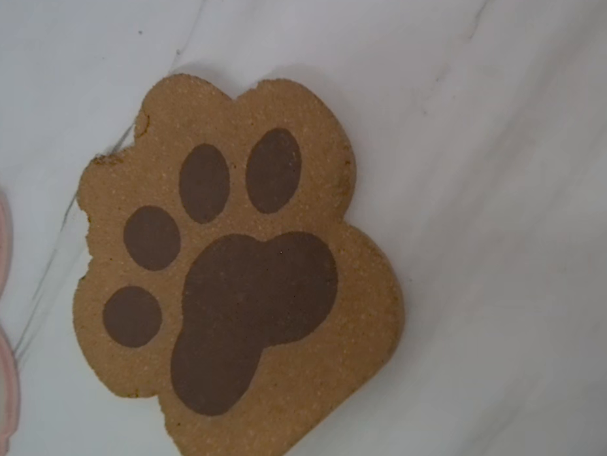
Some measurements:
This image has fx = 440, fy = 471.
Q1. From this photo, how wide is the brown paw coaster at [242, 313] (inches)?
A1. around 4.7 inches

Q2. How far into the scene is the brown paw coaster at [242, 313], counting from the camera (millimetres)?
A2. around 144 millimetres

